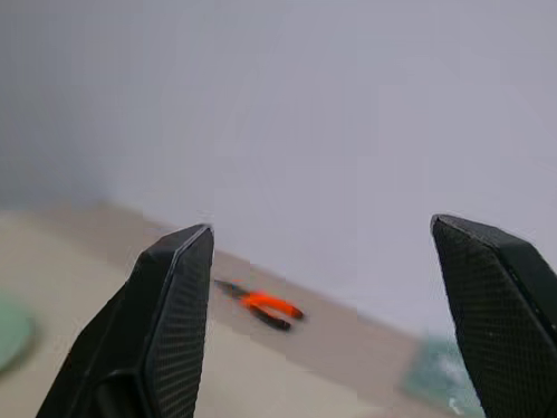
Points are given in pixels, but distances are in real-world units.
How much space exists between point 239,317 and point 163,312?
0.576 meters

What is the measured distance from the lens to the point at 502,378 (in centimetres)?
7.2

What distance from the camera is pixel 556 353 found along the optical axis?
60 mm

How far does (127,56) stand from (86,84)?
0.125 m

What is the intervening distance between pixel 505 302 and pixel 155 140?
840 millimetres

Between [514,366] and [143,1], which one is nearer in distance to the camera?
[514,366]

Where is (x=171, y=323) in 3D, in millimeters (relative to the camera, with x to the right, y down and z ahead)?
(-17, 18, 70)

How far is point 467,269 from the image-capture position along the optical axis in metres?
0.085

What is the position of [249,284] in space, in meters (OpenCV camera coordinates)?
(-0.048, 0.125, 0.730)

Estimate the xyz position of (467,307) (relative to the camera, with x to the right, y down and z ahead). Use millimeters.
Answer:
(37, 19, 86)

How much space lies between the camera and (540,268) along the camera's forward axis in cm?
7.1

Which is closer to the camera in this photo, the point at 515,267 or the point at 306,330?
the point at 515,267

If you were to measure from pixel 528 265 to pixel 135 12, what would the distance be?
896mm

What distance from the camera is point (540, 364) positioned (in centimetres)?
6.3

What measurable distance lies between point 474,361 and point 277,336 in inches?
21.04

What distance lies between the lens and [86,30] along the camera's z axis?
87.6cm

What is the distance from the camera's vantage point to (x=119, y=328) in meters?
0.065

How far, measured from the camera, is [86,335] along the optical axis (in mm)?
65

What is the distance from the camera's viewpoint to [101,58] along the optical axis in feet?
2.871
